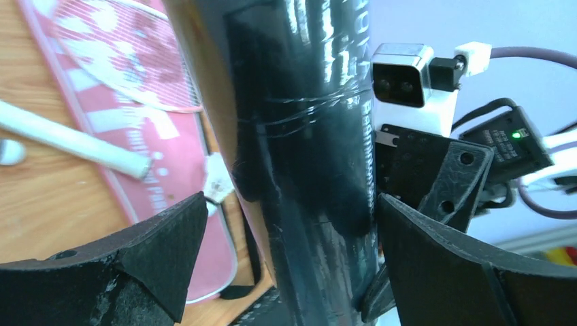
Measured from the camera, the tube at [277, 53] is 83 mm away.
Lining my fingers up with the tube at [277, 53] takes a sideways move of 3 mm left.
